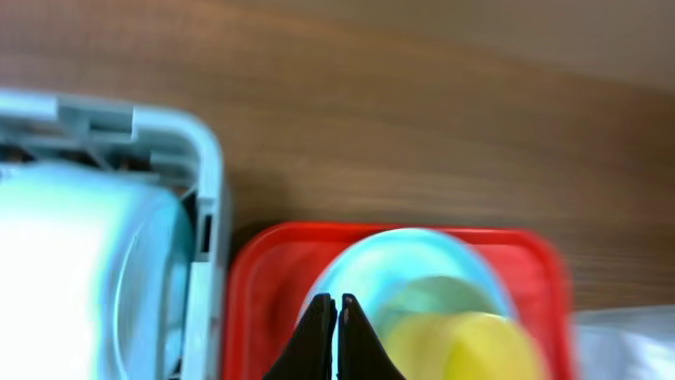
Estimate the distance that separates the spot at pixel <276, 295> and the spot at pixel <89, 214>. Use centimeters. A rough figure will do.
About 14 cm apart.
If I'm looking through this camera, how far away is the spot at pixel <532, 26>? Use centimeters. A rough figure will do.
Approximately 31 cm.
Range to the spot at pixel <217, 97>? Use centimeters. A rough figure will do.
The camera is 27 cm from the spot at pixel <217, 97>.
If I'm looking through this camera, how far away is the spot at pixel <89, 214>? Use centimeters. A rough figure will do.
The depth is 15 cm.
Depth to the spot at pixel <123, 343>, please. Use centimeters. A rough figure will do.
15 cm, roughly.
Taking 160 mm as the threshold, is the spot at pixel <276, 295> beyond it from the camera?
Yep.
